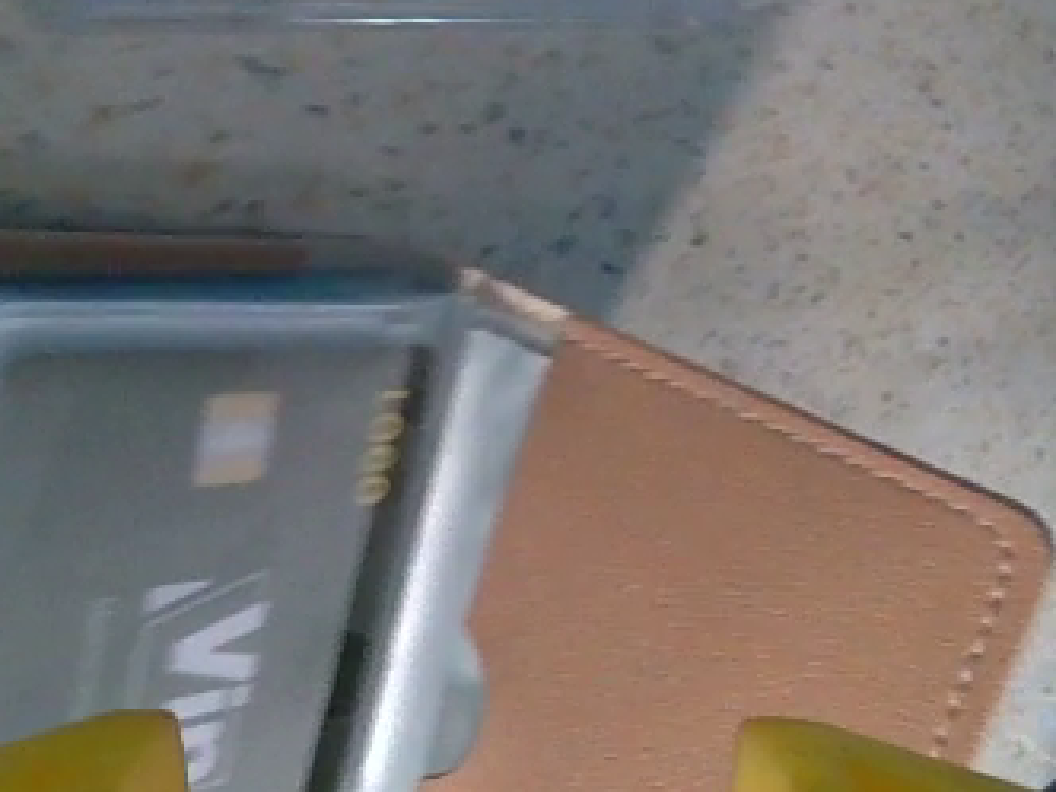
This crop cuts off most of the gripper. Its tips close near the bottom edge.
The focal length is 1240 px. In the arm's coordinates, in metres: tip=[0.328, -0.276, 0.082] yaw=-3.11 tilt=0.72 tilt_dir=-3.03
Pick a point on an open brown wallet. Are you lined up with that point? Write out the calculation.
Open brown wallet: pixel (694, 647)
Spot straight below the gripper: (62, 441)
Offset right in the image ≈ 0.056 m
Offset up in the image ≈ -0.030 m
Image right, in the arm's axes = (cos(yaw), sin(yaw)) = (cos(-3.11), sin(-3.11)) = (-1.000, -0.032)
Image up, in the arm's axes = (-sin(yaw), cos(yaw)) = (0.032, -1.000)
Move = offset right · image right + offset up · image up = 0.056 · (-1.000, -0.032) + (-0.030) · (0.032, -1.000) = (-0.057, 0.028) m
Goal = tip + move = (0.328, -0.276) + (-0.057, 0.028) = (0.271, -0.248) m
Distance to move = √((-0.057)² + 0.028²) = 0.064 m
Lined up (within 0.02 m)? 0.064 ≥ 0.02, so no
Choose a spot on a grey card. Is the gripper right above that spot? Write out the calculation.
Grey card: pixel (170, 551)
Spot straight below the gripper: (62, 441)
Offset right in the image ≈ 0.011 m
Offset up in the image ≈ -0.019 m
Image right, in the arm's axes = (cos(yaw), sin(yaw)) = (cos(-3.11), sin(-3.11)) = (-1.000, -0.032)
Image up, in the arm's axes = (-sin(yaw), cos(yaw)) = (0.032, -1.000)
Move = offset right · image right + offset up · image up = 0.011 · (-1.000, -0.032) + (-0.019) · (0.032, -1.000) = (-0.012, 0.019) m
Goal = tip + move = (0.328, -0.276) + (-0.012, 0.019) = (0.316, -0.257) m
Distance to move = √((-0.012)² + 0.019²) = 0.022 m
Lined up (within 0.02 m)? 0.022 ≥ 0.02, so no
